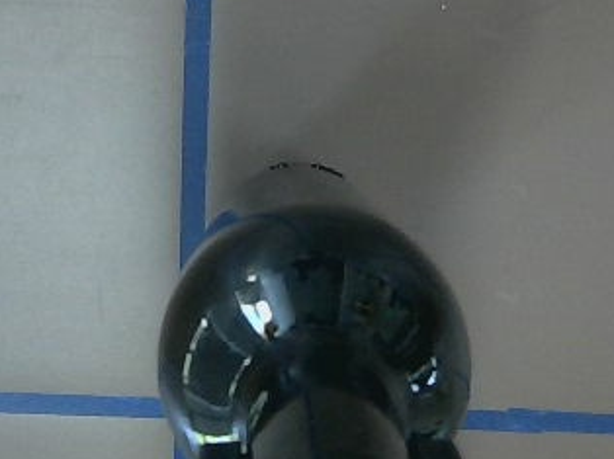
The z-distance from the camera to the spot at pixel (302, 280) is 19.6 centimetres.
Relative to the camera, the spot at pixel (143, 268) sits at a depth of 37.1 centimetres.
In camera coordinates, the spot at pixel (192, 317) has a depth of 20.1 centimetres.
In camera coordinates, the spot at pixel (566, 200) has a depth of 37.0 centimetres.
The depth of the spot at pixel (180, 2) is 33.5 centimetres.
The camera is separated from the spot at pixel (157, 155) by 35.5 centimetres.
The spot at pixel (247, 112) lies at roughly 35.1 centimetres from the camera.
